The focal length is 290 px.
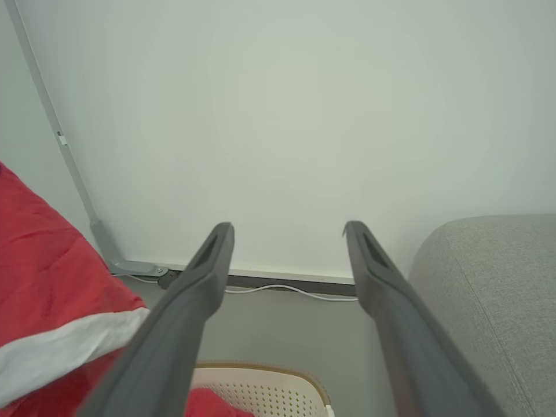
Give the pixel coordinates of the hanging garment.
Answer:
(19, 273)

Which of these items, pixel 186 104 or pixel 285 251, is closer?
pixel 186 104

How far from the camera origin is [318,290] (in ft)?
2.426

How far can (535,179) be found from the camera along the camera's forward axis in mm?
509

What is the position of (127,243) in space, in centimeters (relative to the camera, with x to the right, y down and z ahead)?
(-43.4, 10.1, 82.8)

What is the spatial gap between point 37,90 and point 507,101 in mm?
944

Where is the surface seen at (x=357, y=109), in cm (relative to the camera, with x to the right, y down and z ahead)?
(15.0, -18.6, 53.3)

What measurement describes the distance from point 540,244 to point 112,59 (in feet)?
2.627

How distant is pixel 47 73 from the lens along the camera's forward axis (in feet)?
2.060

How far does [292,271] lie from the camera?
747 millimetres

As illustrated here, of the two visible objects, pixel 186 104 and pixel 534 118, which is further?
pixel 186 104

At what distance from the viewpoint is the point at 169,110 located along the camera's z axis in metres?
0.616

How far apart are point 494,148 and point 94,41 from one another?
0.809 meters

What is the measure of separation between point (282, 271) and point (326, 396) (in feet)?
1.233

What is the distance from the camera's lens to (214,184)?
0.679m

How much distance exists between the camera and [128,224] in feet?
2.603

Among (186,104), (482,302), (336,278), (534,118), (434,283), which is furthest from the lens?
(336,278)

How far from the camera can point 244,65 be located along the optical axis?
1.775 ft
